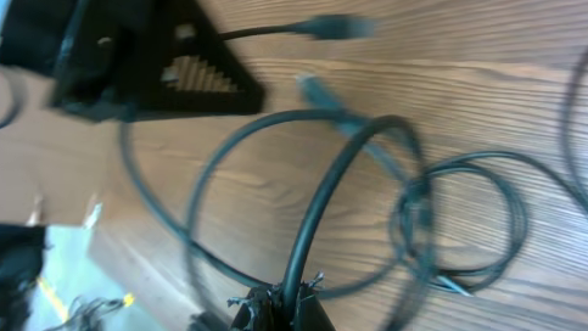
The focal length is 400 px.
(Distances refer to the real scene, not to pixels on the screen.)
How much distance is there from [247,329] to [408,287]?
33.2 cm

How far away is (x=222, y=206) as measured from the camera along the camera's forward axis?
562 millimetres

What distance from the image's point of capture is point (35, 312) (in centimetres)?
327.5

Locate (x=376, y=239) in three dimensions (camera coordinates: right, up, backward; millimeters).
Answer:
(84, -74, -400)

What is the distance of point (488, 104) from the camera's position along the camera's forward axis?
1.149 ft

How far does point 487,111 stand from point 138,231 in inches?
23.41

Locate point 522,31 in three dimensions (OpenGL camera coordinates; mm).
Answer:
(199, 117, -341)

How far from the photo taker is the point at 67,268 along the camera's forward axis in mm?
3049

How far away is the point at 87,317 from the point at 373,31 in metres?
2.971

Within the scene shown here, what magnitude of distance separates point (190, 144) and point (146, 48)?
485mm

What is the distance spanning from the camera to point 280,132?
1.679 feet

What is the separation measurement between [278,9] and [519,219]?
410 mm

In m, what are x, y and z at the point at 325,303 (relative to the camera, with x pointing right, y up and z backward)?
(0.034, -0.149, -0.427)

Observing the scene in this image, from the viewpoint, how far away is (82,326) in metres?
2.724

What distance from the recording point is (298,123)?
1.619ft

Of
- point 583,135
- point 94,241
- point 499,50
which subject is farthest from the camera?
point 94,241

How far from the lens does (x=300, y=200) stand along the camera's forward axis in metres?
0.472

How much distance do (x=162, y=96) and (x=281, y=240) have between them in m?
0.332

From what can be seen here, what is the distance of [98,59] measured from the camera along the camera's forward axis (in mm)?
152

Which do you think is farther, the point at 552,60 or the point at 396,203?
the point at 396,203

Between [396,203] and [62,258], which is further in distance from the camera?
[62,258]

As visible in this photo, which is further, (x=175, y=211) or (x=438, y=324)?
(x=175, y=211)

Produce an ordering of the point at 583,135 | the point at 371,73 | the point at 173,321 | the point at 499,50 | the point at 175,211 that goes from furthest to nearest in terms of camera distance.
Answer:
the point at 175,211
the point at 173,321
the point at 371,73
the point at 499,50
the point at 583,135
